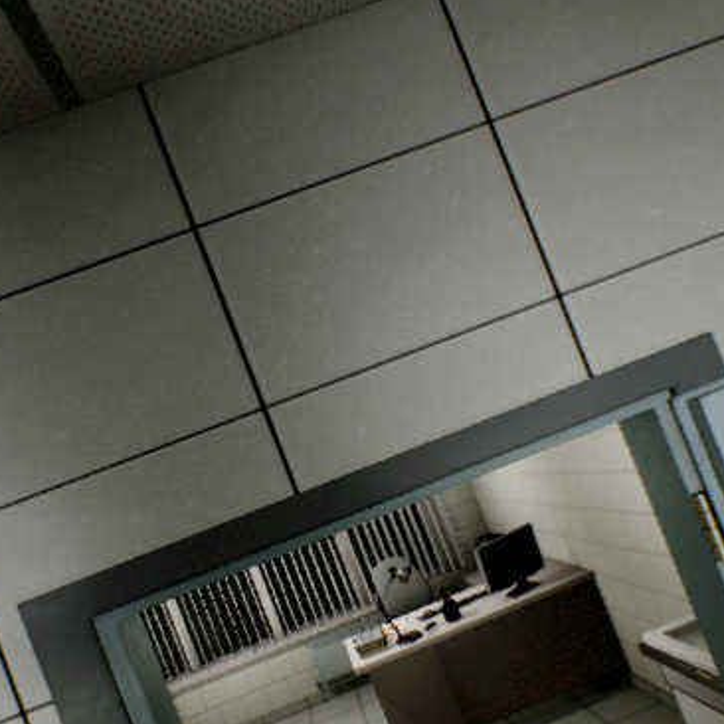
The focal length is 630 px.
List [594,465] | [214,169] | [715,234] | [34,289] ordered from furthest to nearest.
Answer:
[594,465]
[715,234]
[214,169]
[34,289]

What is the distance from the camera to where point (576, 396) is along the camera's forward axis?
1654 mm

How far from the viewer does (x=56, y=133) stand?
65.2 inches

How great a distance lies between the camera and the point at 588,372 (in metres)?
1.69

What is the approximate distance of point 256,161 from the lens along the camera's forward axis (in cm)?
170

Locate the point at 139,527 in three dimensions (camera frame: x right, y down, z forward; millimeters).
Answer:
(-552, 411, 1490)

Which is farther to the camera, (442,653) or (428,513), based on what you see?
(428,513)

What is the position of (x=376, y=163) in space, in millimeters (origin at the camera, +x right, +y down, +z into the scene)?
(31, -496, 1735)

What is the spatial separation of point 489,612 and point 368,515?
3.15 meters

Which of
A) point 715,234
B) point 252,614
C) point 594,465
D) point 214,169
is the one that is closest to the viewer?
point 214,169

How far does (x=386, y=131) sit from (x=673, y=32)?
2.68 ft

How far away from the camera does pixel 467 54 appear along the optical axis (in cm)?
182

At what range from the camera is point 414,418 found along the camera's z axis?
1.62 meters

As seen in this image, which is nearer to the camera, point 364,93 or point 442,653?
point 364,93

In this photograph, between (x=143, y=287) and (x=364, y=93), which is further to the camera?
(x=364, y=93)

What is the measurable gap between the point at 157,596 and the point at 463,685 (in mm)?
3452

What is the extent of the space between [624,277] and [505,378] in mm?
413

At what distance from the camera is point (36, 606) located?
4.61 ft

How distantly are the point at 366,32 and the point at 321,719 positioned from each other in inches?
225

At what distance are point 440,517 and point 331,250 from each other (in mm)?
5277

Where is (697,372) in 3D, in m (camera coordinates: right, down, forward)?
(0.85, 0.04, 1.70)

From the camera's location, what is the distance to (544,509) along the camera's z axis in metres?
4.87

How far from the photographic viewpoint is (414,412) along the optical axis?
63.9 inches
